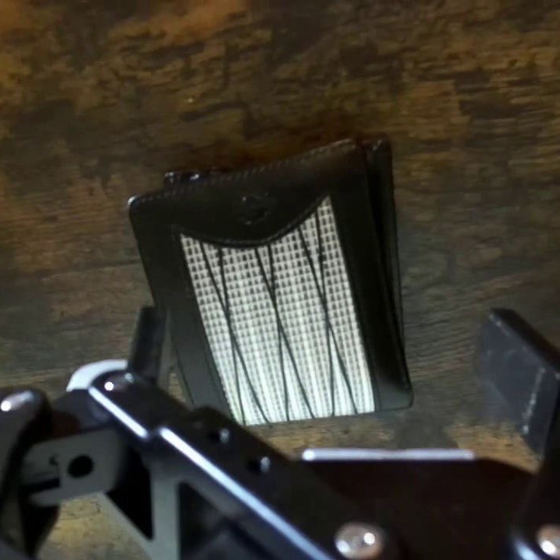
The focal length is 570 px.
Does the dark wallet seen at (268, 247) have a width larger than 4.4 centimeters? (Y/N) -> Y.
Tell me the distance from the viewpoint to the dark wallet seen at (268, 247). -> Estimated at 21 centimeters.
